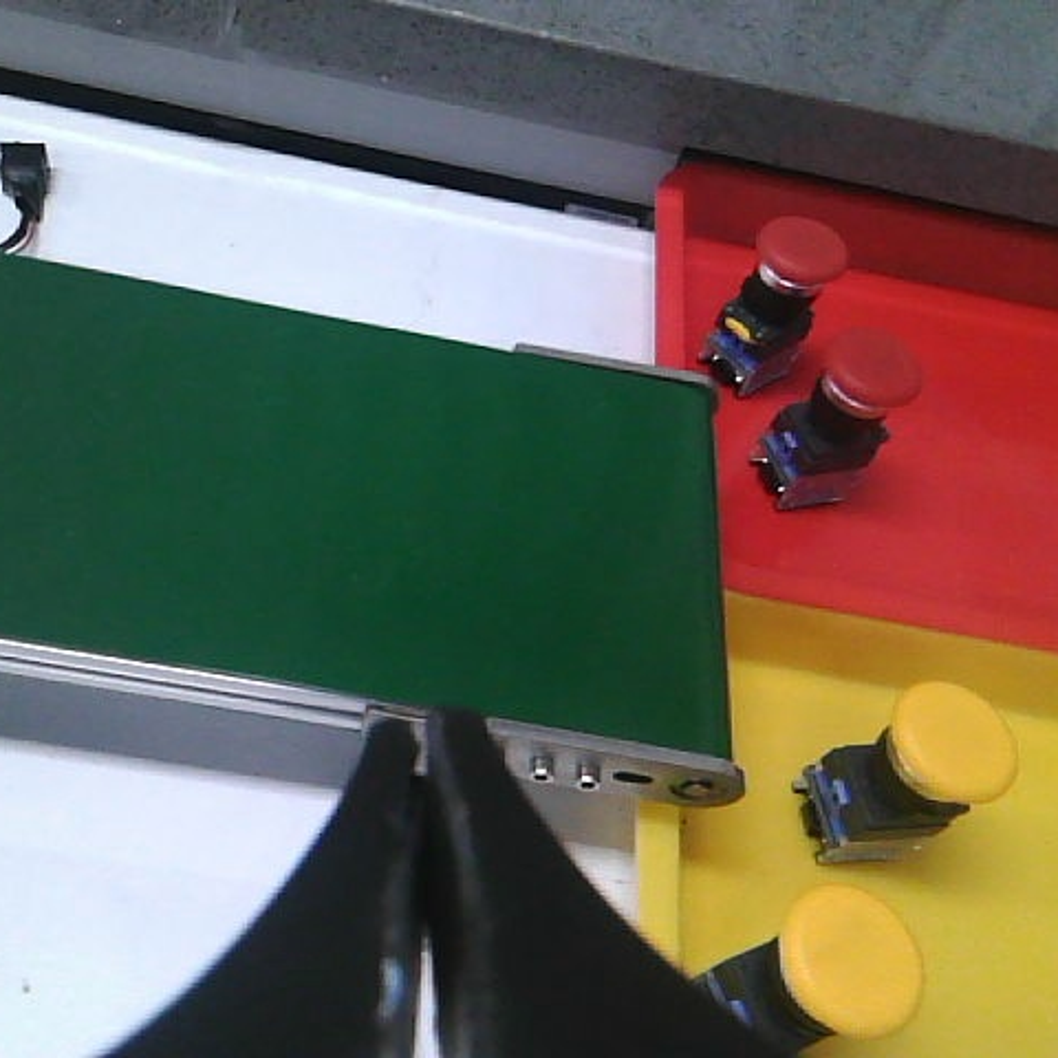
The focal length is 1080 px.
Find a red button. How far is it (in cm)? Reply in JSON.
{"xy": [796, 247], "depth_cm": 44.5}
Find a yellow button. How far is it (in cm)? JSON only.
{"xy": [851, 959], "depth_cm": 28.1}
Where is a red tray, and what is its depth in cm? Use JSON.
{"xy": [988, 523], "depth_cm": 47.1}
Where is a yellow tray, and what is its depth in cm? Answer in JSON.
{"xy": [1017, 902], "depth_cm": 37.3}
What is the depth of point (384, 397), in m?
0.380
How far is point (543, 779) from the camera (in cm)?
31.8
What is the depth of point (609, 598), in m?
0.346
